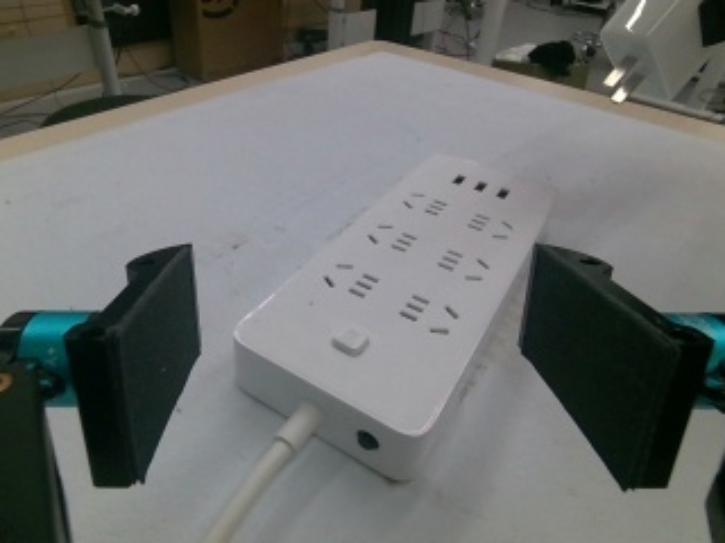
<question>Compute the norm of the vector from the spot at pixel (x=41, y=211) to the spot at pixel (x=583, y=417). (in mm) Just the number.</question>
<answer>330</answer>
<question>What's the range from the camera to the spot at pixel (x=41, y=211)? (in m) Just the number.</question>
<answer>0.300</answer>
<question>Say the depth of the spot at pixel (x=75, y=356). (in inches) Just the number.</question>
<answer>2.7</answer>
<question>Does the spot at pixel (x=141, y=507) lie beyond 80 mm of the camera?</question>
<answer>yes</answer>
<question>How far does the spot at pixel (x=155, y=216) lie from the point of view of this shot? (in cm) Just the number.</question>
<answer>30.7</answer>
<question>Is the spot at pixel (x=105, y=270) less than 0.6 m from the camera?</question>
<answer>yes</answer>
